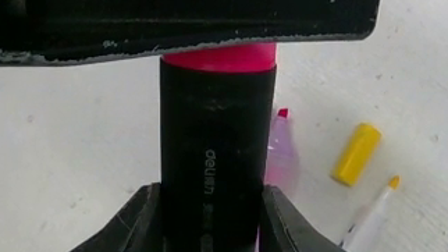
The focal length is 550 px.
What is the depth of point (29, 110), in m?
0.340
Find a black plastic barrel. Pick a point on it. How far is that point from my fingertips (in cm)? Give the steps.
Where the fingertips would meet: pixel (210, 177), depth ≈ 14.9 cm
Black plastic barrel: pixel (205, 131), depth ≈ 12.7 cm
Ahead = object depth − fingertip depth = 12.7 − 14.9 = -2.2 cm
Right of the fingertips ≈ -0.1 cm
Down from the fingertips ≈ -1.3 cm
Distance = √(ahead² + right² + down²) = √((-2.2)² + (-0.1)² + (-1.3)²) = 2.6 cm
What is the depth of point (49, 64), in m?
0.098
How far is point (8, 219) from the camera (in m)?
0.320
